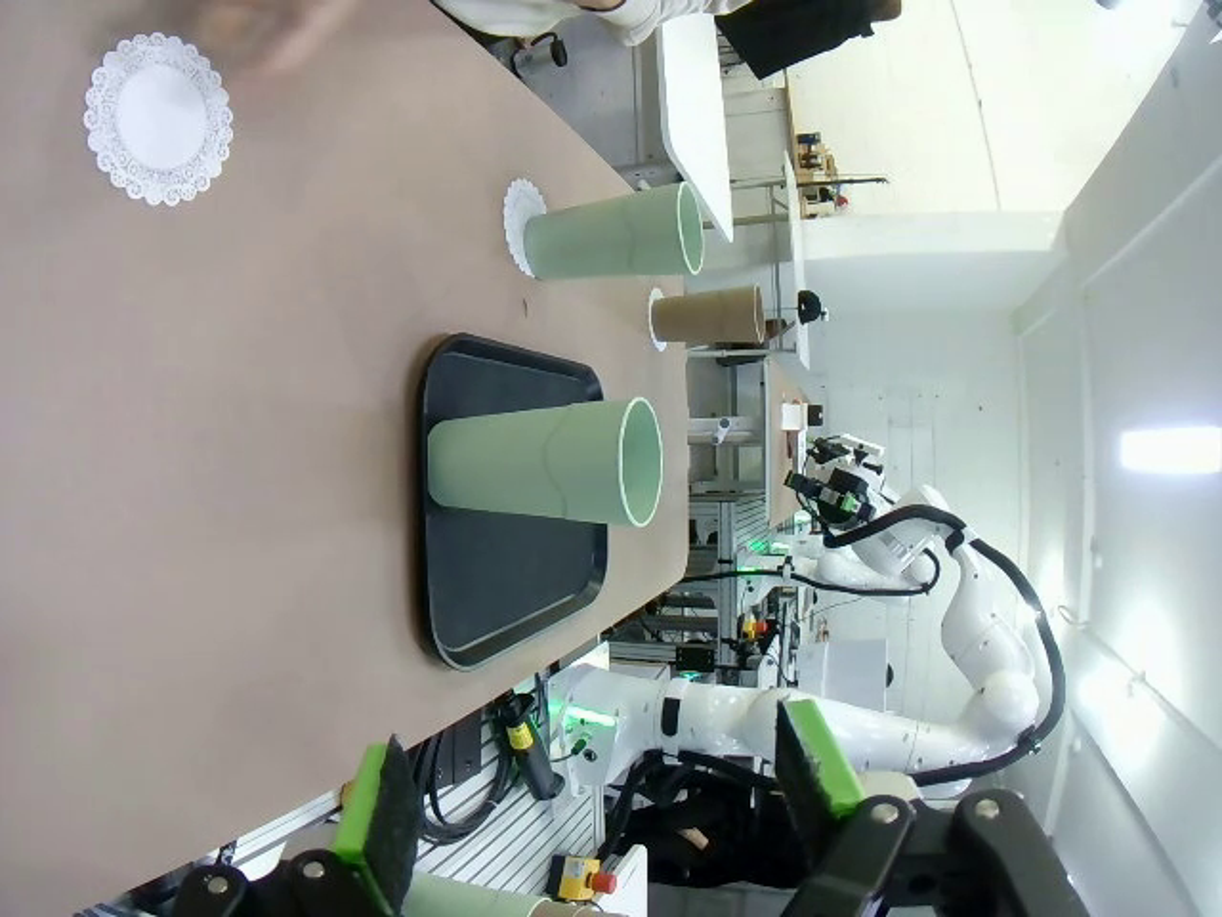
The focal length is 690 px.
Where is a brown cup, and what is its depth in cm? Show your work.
Location: (722, 316)
Edges: (652, 316), (762, 316)
Span in pixels = 762 - 652 = 110 px
True span ≈ 16.4 cm
Distance = focal length * true span / span in pixels = 690 * 16.4 / 110 = 102.9 cm
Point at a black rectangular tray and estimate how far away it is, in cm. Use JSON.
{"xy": [506, 574], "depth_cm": 61.6}
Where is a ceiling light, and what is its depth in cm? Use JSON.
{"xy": [1177, 449], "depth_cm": 207.4}
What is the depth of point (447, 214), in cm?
50.9
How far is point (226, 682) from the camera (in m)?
0.324
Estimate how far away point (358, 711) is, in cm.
42.9
